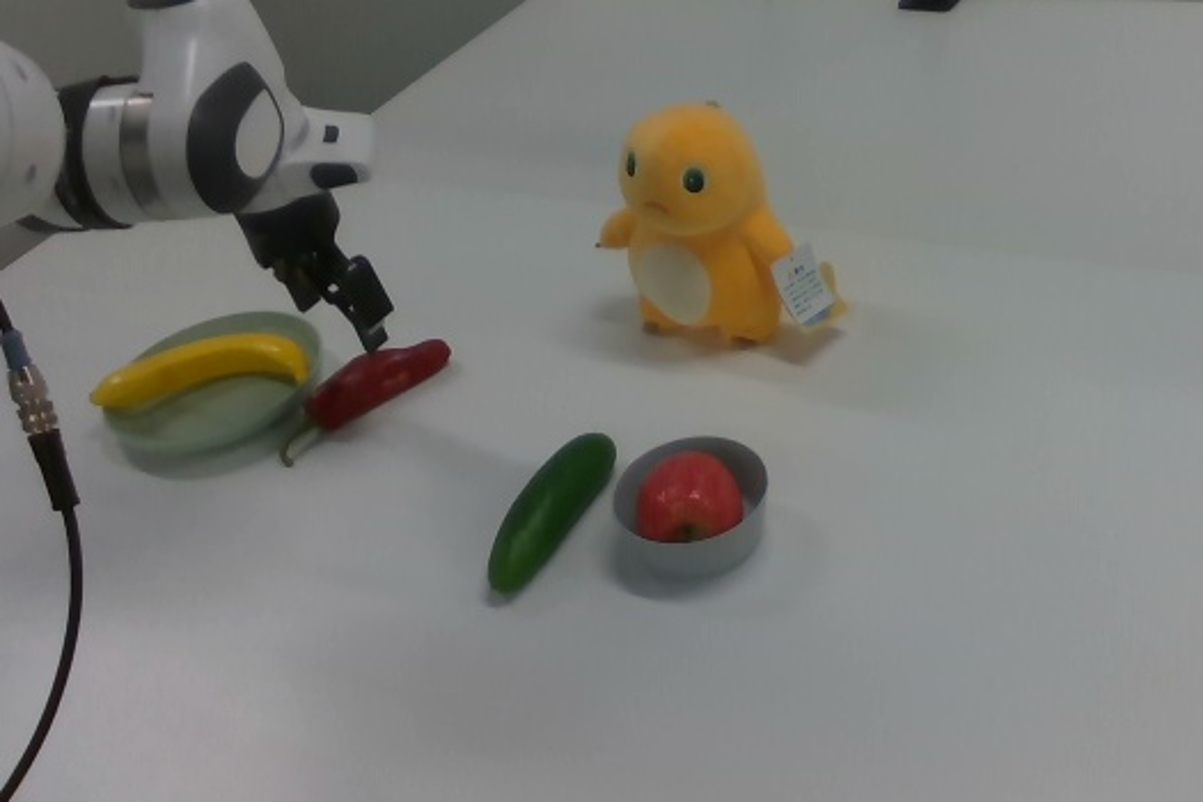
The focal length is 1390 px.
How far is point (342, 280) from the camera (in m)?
1.102
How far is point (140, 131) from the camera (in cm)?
91.5
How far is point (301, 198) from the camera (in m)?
1.087
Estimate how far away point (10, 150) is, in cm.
70.0
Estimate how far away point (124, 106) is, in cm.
92.5
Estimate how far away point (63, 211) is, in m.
0.940
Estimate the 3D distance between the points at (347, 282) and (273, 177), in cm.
10.6
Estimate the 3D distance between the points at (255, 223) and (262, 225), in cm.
0.6
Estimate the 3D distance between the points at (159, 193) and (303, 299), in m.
0.307
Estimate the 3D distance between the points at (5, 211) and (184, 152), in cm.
20.3
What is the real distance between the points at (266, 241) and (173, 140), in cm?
19.0
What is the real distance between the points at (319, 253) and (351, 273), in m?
0.032
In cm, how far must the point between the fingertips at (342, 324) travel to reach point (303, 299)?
4.5
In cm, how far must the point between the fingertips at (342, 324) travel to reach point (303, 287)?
4.9
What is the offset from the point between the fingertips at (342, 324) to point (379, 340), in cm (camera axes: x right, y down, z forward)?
4.1, 1.3, -3.6
